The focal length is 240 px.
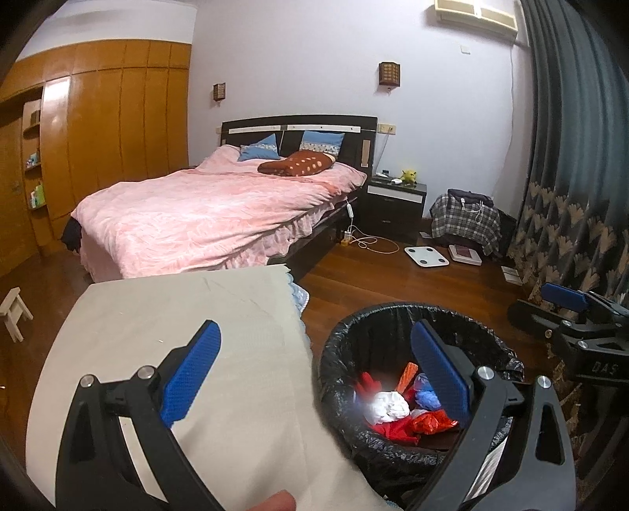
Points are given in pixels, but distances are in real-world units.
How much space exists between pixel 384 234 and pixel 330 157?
810mm

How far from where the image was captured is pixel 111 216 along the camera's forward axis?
79.4 centimetres

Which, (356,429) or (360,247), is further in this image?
(360,247)

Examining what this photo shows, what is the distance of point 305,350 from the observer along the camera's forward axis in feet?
1.226

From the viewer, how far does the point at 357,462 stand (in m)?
0.201

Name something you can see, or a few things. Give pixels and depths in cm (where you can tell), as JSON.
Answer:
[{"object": "curtain", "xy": [570, 157]}, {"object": "desk", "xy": [157, 315], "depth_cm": 40.3}, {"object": "trash", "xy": [393, 409], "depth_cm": 32.5}]

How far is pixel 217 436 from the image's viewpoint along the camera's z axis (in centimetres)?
22.3

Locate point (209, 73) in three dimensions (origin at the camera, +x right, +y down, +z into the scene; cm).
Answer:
(-150.0, -259.8, 241.3)

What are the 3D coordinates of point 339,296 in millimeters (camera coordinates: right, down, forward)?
(124, 211, 1302)

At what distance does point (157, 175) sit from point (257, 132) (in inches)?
66.11

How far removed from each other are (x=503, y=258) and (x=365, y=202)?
4.483 feet

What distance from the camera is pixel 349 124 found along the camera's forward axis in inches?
79.92

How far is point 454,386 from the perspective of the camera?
2.73 inches

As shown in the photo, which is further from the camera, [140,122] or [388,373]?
[140,122]

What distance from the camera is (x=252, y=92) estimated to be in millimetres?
2325

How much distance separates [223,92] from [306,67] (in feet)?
4.018

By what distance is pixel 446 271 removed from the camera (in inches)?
61.73

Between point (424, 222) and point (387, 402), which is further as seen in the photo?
point (424, 222)
